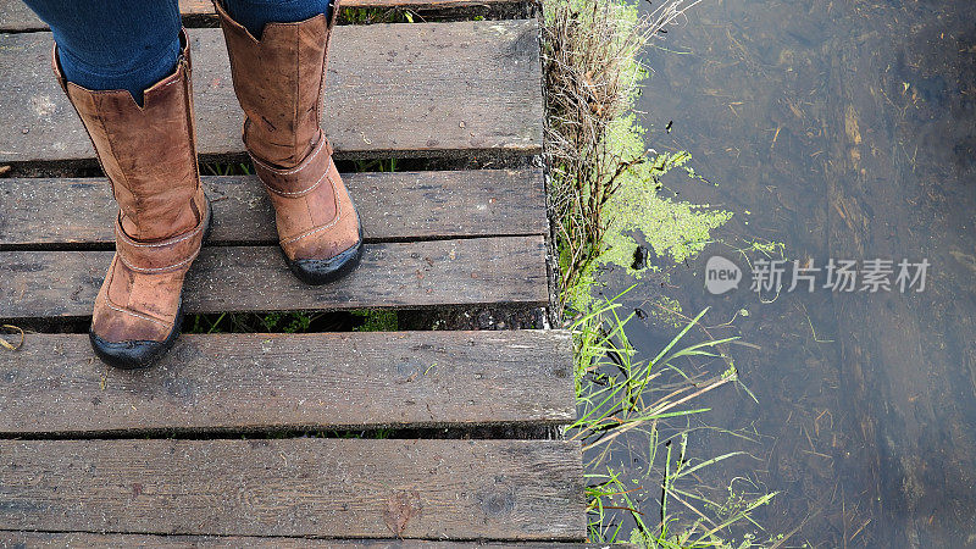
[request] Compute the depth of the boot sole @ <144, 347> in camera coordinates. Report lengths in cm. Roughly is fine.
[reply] around 101 cm
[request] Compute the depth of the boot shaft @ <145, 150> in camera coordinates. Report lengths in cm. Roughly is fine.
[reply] around 88 cm
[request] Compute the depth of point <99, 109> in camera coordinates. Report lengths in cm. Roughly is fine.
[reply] around 83 cm
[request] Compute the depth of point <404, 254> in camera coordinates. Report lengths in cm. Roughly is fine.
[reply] around 109 cm
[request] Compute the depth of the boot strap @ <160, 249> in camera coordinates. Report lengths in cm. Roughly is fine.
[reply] around 99 cm
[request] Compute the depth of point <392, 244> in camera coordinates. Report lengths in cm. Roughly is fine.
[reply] around 110 cm
